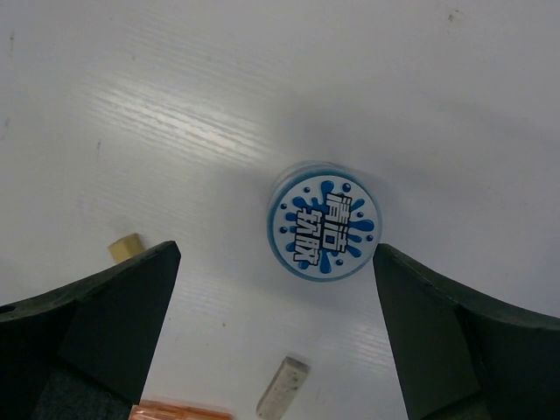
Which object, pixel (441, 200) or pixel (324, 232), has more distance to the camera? pixel (441, 200)
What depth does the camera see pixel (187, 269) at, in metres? approx. 0.262m
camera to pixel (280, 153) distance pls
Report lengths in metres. approx. 0.248m
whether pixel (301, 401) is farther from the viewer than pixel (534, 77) yes
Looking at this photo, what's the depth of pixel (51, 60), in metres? approx. 0.230m
